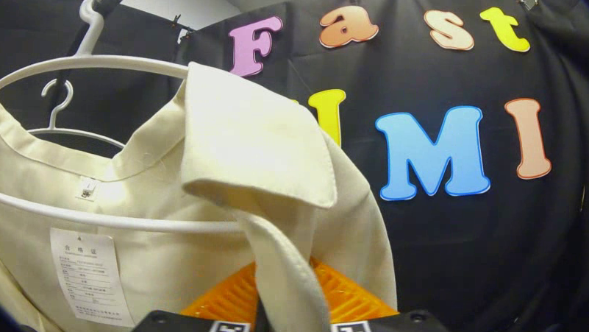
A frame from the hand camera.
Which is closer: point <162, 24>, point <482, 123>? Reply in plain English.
Point <482, 123> is nearer.
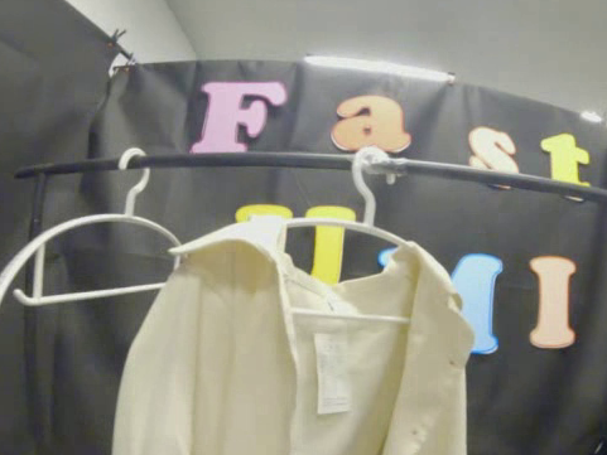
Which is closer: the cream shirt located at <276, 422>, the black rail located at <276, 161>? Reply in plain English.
The cream shirt is nearer.
